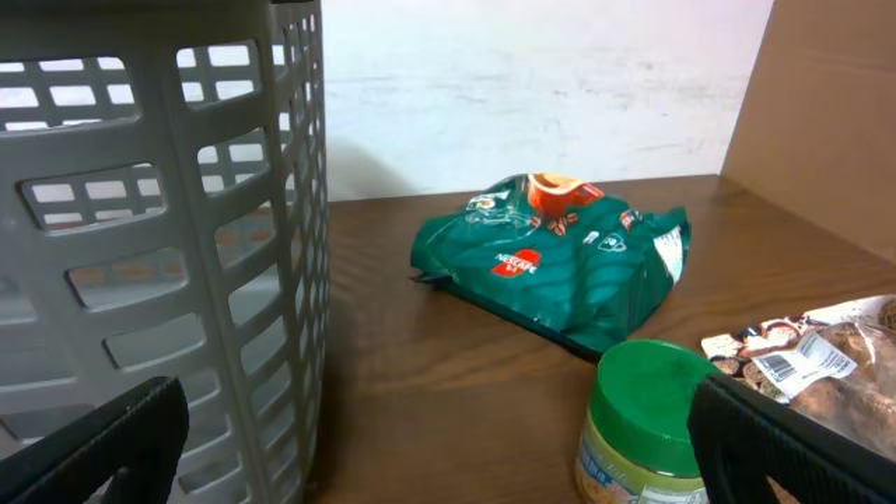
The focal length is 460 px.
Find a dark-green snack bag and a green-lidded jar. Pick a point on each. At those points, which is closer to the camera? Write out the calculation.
Dark-green snack bag: at (546, 252), depth ≈ 37.2 cm
Green-lidded jar: at (636, 464), depth ≈ 20.5 cm
Depths: 20.5 < 37.2
Answer: green-lidded jar
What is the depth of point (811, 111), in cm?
55.1
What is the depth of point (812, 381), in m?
0.296
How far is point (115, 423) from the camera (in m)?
0.073
